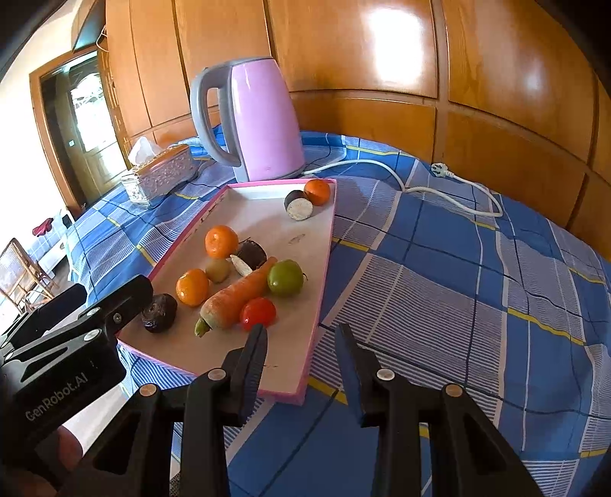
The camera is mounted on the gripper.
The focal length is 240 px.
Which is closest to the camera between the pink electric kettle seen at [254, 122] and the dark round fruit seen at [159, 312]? the dark round fruit
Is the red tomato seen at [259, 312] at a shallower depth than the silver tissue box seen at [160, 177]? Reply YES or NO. YES
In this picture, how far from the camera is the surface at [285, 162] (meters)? roughly 0.383 m
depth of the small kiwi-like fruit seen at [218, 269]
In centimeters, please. roughly 23.7 cm
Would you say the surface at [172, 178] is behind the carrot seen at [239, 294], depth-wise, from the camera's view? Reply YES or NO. YES
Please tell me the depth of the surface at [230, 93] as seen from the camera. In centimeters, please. roughly 28.6 cm
